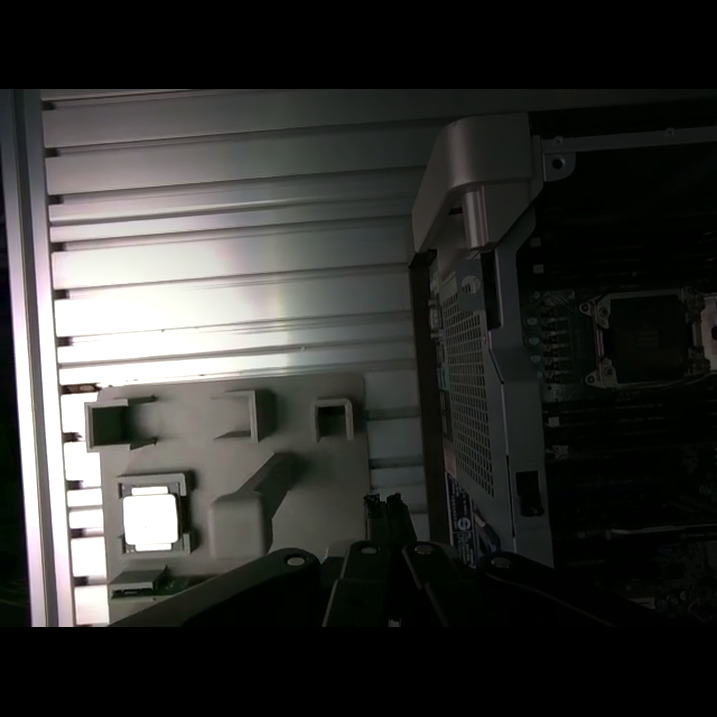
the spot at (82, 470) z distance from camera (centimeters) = 36.5
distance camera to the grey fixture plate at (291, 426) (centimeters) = 35.8
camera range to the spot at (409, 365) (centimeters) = 36.2
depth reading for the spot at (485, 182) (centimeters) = 19.6
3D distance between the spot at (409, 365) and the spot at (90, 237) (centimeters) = 28.7
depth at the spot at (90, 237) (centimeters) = 36.8
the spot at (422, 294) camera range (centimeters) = 34.4
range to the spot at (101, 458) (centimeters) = 35.9
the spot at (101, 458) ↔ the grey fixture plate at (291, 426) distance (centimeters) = 15.8
